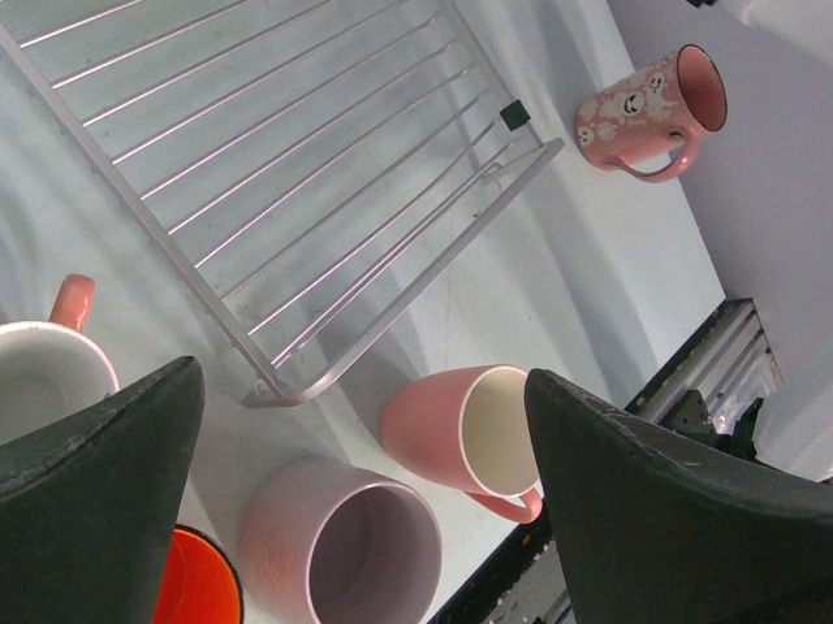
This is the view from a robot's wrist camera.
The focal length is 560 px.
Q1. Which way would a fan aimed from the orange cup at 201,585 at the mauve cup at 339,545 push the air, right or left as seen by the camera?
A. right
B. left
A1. A

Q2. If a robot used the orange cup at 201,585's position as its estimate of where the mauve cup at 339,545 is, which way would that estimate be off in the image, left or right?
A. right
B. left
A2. B

